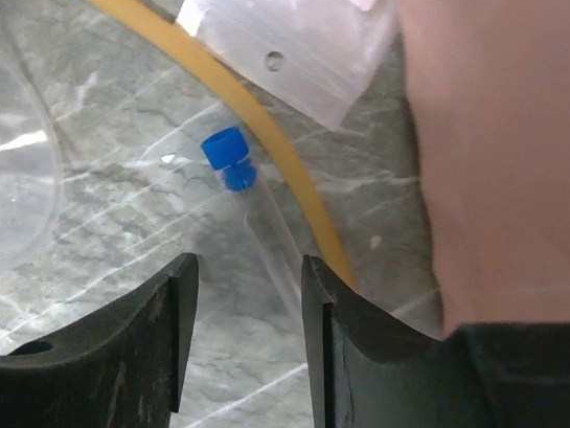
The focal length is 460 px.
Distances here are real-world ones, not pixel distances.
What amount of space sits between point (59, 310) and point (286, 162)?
0.09 meters

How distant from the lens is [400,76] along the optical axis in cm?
14.6

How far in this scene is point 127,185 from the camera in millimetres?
140

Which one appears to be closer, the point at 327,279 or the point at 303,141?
the point at 327,279

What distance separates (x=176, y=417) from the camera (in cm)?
17.8

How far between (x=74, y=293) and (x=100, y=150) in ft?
0.17

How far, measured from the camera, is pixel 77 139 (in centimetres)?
13.2

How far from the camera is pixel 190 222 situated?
0.490 ft

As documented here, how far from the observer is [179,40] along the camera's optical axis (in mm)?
125

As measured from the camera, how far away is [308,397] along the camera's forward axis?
0.619 ft

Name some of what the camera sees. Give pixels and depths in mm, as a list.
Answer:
- small blue-capped tube [233,163]: 135 mm
- tubing [233,75]: 135 mm

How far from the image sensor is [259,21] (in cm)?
12.9

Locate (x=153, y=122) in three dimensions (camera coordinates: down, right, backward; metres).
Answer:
(-0.027, -0.040, -0.135)

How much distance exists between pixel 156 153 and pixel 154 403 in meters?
0.07

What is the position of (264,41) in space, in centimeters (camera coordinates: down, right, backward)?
(-5.0, -0.6, -13.2)

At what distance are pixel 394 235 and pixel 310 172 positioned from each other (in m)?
0.04

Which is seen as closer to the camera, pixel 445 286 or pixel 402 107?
pixel 402 107
